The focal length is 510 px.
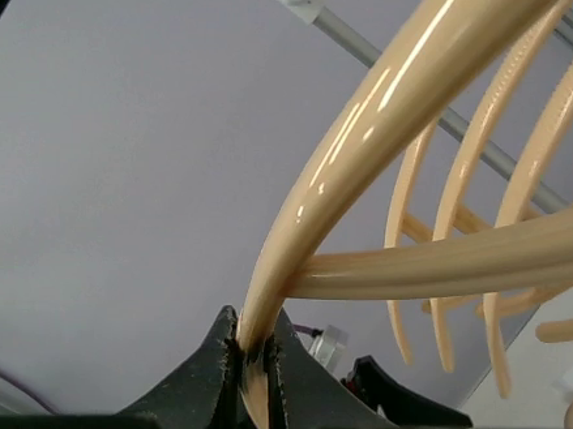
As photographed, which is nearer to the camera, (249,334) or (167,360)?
(249,334)

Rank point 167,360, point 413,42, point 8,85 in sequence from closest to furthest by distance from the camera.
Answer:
point 413,42 → point 8,85 → point 167,360

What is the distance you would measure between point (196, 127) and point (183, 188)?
9.6 cm

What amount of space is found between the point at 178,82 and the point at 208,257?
0.273 m

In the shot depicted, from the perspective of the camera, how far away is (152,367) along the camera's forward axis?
84.3cm

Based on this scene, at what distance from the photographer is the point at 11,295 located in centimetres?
79.3

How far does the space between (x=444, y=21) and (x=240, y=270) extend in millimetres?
779

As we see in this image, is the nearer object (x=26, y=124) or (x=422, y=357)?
(x=26, y=124)

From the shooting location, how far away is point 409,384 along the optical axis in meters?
0.905

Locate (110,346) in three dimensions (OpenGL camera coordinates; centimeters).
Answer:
(-29.3, -21.9, -82.7)

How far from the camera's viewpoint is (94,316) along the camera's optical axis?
32.10 inches

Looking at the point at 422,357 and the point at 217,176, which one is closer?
the point at 217,176

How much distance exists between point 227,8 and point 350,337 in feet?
1.844

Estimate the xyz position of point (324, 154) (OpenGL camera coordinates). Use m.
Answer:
(0.006, 0.010, -0.086)

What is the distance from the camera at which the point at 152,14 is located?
747 millimetres

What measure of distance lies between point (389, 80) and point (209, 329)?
2.658 ft

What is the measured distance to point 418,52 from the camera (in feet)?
0.231

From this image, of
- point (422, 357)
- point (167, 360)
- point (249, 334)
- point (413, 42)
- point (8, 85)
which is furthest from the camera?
point (422, 357)

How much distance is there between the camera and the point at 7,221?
0.773 m

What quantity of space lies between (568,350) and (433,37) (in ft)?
2.515

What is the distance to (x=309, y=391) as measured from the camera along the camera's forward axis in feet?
0.269

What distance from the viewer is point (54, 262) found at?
0.793m

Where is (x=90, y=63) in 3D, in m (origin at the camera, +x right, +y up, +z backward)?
(-0.287, 0.221, -0.748)
